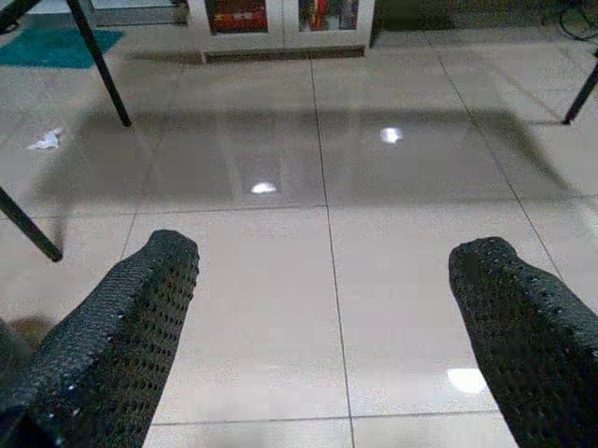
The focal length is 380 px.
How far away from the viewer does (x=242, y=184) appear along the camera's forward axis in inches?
41.79

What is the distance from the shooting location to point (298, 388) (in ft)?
2.397

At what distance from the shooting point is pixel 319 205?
3.296 ft

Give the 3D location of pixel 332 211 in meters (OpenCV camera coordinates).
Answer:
(0.087, -0.021, 0.992)

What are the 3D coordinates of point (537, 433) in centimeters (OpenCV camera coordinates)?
(4.4, 4.0, 7.0)

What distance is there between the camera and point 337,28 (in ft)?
4.528

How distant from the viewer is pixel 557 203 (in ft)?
3.196

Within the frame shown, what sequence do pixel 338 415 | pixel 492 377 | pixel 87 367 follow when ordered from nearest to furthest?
pixel 87 367, pixel 492 377, pixel 338 415

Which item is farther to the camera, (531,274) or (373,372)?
(373,372)

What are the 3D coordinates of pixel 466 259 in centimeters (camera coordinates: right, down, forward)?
(4.0, 0.9, 9.0)

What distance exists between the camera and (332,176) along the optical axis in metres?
1.066

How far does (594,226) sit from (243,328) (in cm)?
88.3

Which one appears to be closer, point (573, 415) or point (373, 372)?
point (573, 415)

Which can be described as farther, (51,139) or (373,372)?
(51,139)

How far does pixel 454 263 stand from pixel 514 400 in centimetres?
3.3

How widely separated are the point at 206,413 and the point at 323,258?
1.346ft

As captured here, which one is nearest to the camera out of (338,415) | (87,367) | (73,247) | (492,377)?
(87,367)

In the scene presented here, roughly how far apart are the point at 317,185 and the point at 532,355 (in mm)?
988

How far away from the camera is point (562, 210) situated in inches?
37.84

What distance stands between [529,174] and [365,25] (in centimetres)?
76.7

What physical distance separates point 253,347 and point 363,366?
227 mm

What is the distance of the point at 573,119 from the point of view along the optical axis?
1.161 metres

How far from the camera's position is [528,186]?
1015mm
